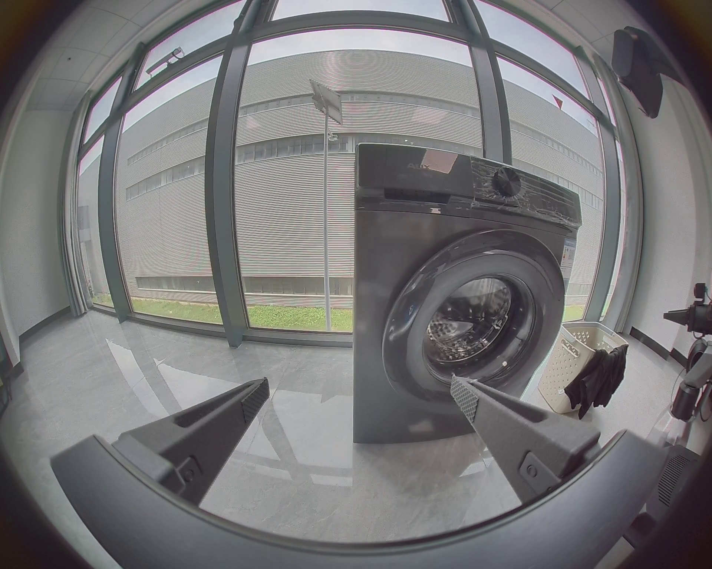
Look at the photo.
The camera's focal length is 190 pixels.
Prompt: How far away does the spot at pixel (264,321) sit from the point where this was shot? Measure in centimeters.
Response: Around 117.2 centimeters.

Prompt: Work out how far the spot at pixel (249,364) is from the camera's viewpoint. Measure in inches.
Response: Estimated at 36.2 inches.

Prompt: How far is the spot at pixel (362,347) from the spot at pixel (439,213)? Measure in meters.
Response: 0.312 meters or so.

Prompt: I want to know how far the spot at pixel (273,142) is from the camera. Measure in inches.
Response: Roughly 33.6 inches from the viewpoint.

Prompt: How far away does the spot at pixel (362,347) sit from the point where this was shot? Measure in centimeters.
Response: It's about 40.9 centimeters away.

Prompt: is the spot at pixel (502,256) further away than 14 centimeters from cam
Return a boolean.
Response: true

